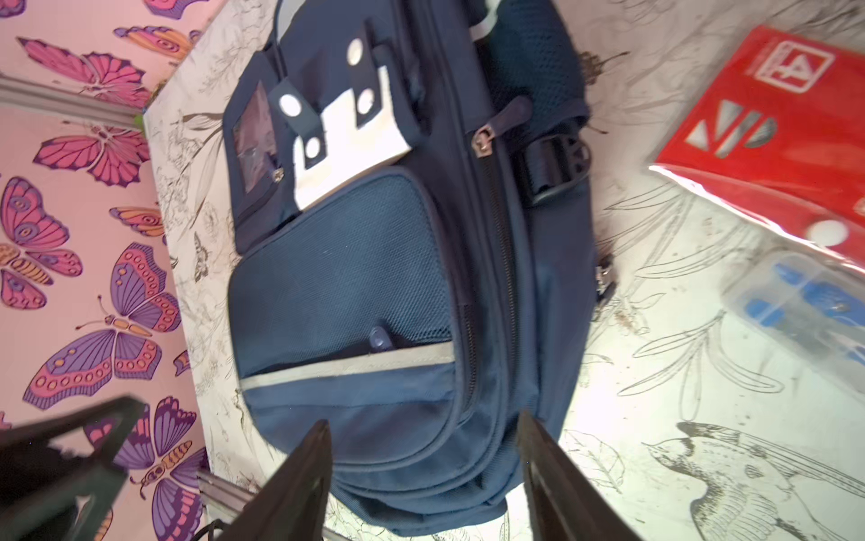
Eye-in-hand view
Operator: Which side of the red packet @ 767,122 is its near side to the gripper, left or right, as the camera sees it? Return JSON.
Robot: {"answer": "left"}
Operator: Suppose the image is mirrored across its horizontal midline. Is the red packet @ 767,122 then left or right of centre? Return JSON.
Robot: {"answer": "right"}
